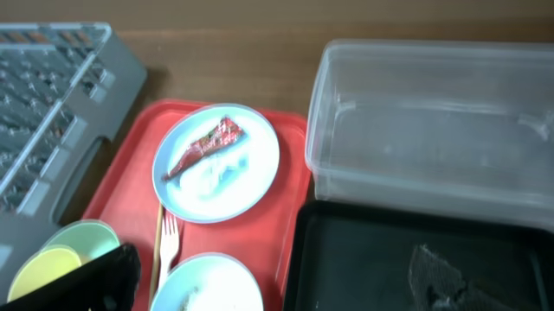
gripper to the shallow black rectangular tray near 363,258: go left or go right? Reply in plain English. For alignment with the shallow black rectangular tray near 363,258, the direction of travel is right.
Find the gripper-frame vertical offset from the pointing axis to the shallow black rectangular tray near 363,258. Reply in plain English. For the arm to point straight at the shallow black rectangular tray near 363,258, its up/down shift in gripper coordinates is 6.9 in down.
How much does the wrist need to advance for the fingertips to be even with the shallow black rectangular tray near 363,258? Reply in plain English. In the gripper's forward direction, the gap from the tips to the shallow black rectangular tray near 363,258 measures 6.9 in.
